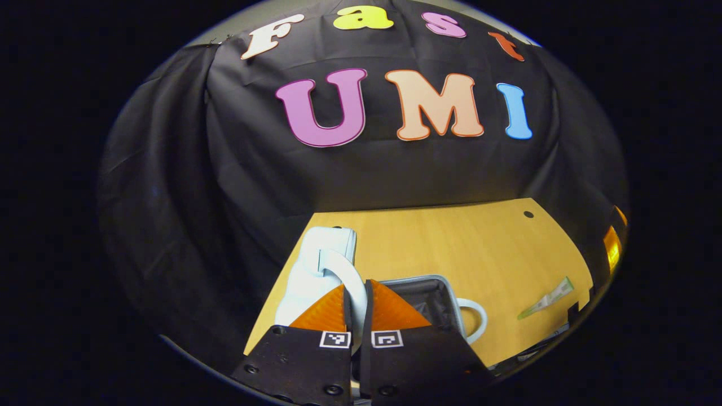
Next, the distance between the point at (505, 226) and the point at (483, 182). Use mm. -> Approximately 118 mm
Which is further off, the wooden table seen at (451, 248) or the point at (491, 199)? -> The point at (491, 199)
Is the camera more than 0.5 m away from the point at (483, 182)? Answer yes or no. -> No
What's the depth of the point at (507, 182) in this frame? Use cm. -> Approximately 31.9 cm
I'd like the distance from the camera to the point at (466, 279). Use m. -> Approximately 0.213 m
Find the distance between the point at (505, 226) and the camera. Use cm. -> Approximately 28.4 cm
